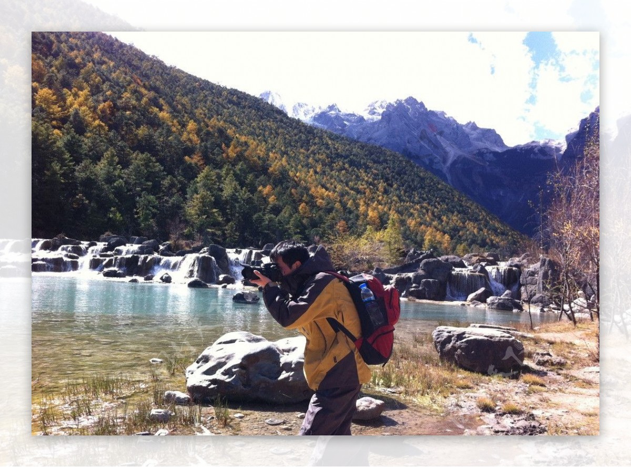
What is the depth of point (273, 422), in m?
3.990
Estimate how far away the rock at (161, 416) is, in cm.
400.0
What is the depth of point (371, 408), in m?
4.055
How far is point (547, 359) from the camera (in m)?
5.180
